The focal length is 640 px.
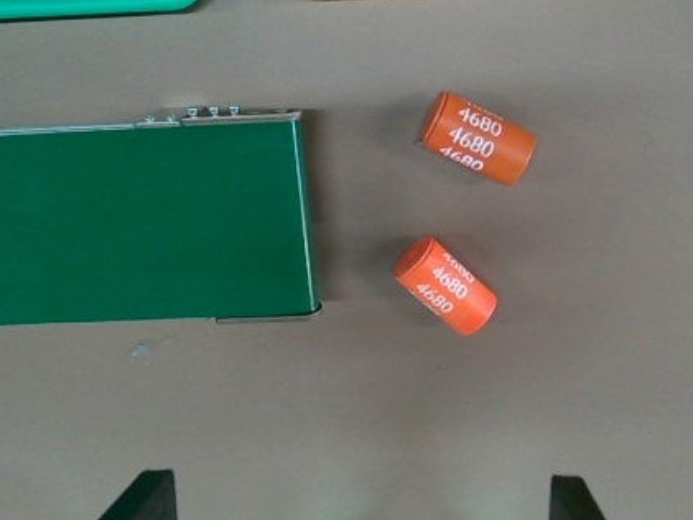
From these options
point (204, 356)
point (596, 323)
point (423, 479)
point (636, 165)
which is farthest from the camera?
point (423, 479)

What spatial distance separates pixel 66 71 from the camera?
0.52 metres

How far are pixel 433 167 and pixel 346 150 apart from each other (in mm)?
72

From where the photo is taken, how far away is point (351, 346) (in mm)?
594

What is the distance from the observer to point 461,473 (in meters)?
0.64

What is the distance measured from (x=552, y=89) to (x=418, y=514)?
1.477 feet

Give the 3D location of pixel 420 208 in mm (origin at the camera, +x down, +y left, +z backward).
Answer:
(-44, -63, -536)

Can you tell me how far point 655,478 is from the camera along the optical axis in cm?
62.7

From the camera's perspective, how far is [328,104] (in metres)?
0.51

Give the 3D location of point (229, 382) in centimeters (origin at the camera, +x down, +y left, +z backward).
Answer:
(11.7, 11.0, -61.9)

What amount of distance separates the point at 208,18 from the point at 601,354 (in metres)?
0.44

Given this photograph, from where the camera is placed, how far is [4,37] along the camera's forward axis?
20.02 inches

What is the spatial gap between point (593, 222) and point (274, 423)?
1.171 feet

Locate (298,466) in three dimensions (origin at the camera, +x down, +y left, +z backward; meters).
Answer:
(0.210, 0.047, -0.654)

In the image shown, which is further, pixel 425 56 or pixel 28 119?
pixel 28 119

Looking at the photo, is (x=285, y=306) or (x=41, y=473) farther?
(x=41, y=473)

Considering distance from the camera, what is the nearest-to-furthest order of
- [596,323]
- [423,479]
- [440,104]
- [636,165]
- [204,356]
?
[440,104], [636,165], [596,323], [204,356], [423,479]

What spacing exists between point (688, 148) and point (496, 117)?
6.60 inches

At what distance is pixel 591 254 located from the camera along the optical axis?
1.764 feet

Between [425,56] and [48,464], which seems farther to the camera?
[48,464]

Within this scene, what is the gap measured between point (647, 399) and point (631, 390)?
0.067 ft

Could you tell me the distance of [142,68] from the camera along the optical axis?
509mm

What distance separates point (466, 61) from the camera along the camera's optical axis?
484 millimetres
